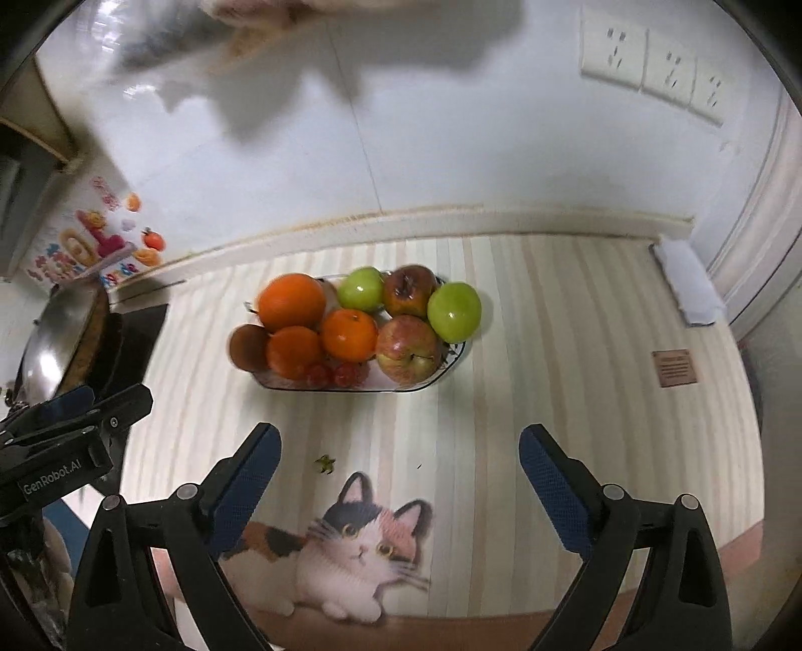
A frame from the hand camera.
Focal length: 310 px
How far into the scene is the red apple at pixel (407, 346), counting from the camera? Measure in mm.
The red apple at pixel (407, 346) sits about 280 millimeters away.

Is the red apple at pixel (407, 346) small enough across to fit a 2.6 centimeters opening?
no

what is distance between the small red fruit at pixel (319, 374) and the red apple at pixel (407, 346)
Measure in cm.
About 9.7 centimeters apart.

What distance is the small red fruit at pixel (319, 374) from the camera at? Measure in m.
About 0.307 meters from the camera.

